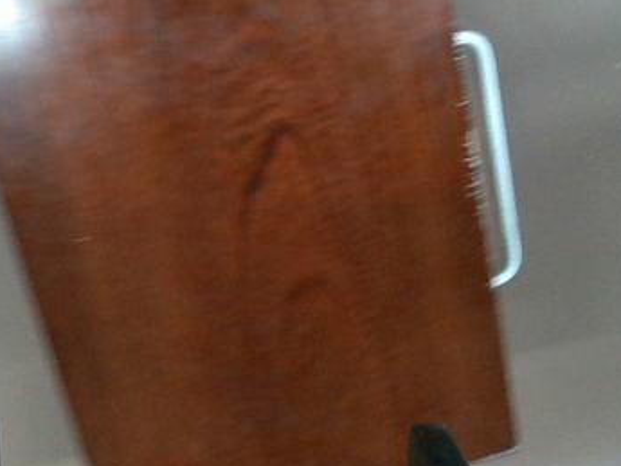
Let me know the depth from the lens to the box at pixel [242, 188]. 376 mm
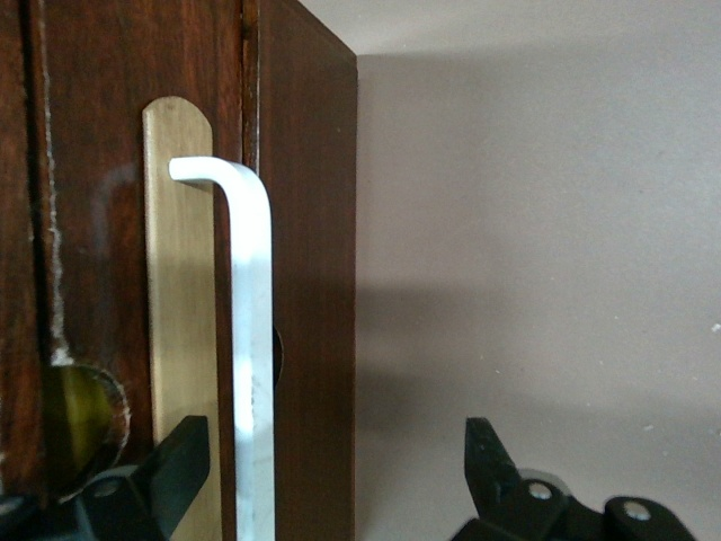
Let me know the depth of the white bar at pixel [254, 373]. 140 mm
